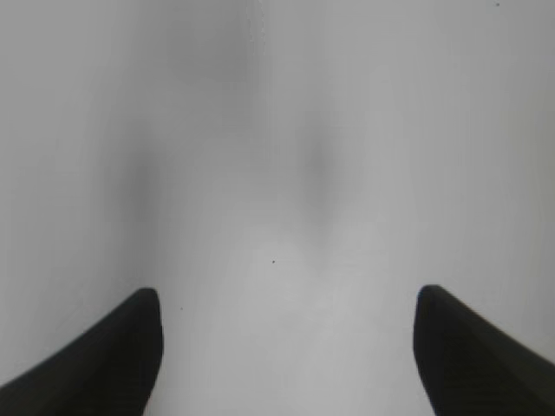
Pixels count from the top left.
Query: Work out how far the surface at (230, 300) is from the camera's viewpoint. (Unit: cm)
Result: 28.9 cm
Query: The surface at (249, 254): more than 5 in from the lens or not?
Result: Yep
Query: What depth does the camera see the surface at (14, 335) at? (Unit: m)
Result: 0.290 m
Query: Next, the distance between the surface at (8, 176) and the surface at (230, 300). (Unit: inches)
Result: 6.5 in
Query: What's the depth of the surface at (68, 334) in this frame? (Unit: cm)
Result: 29.0 cm
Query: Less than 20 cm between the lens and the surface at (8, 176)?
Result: Nope
